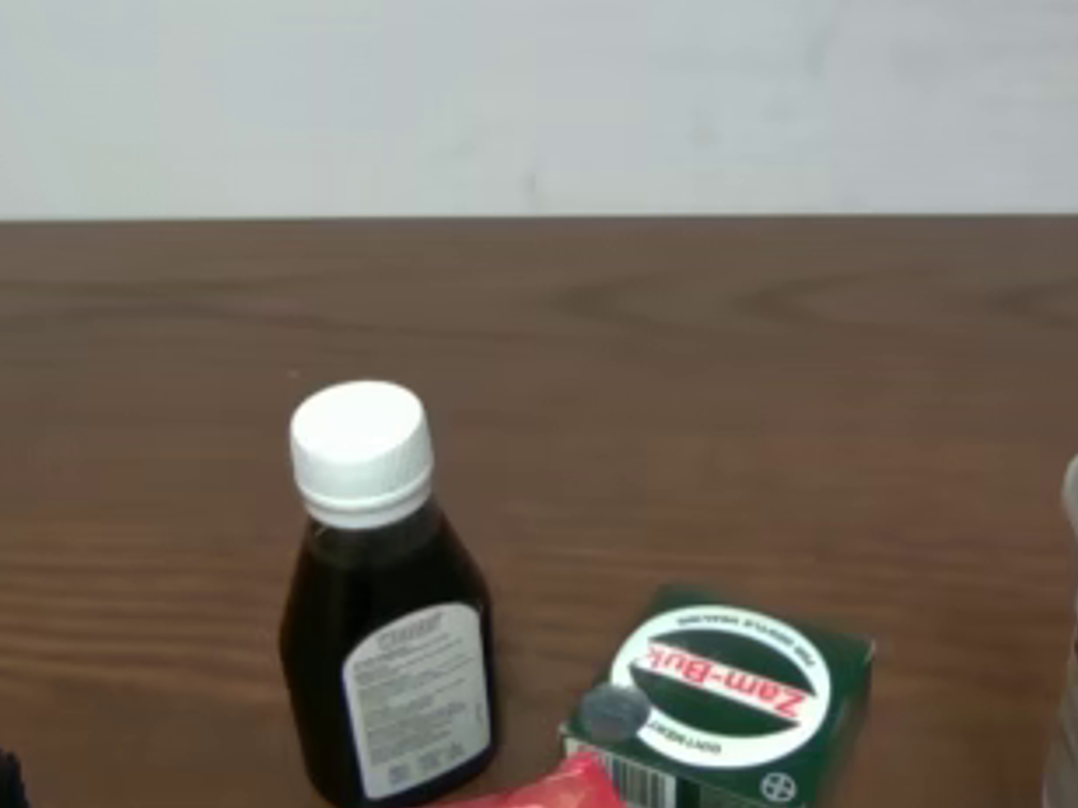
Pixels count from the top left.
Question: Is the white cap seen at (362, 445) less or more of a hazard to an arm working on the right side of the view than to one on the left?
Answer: less

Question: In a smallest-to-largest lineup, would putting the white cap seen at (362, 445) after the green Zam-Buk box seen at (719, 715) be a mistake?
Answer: yes

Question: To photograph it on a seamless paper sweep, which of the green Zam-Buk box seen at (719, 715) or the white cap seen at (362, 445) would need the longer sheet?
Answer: the green Zam-Buk box

